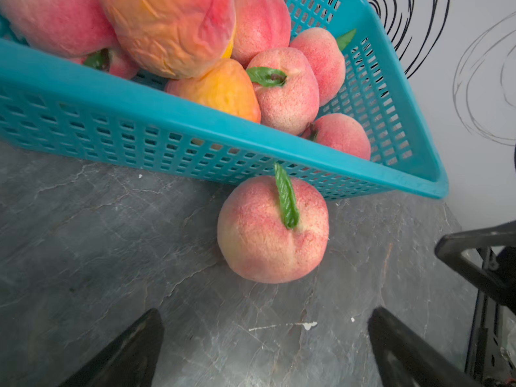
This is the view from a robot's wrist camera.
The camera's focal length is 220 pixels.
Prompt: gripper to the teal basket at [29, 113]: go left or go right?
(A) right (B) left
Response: (B)

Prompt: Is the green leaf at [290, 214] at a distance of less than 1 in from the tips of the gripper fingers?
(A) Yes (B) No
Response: (B)

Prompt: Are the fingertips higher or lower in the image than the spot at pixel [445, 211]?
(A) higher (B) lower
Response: (B)

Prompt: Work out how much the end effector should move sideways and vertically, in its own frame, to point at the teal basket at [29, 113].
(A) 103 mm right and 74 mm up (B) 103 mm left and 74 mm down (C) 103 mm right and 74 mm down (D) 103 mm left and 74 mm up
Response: (D)

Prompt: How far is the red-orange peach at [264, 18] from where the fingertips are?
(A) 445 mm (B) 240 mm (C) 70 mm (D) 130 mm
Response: (B)

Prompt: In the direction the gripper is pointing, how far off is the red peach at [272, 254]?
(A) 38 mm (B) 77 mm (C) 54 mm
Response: (A)

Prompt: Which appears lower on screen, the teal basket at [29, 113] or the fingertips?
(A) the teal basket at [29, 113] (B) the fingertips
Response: (B)

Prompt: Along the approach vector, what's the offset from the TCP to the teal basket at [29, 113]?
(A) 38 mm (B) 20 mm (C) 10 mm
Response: (A)

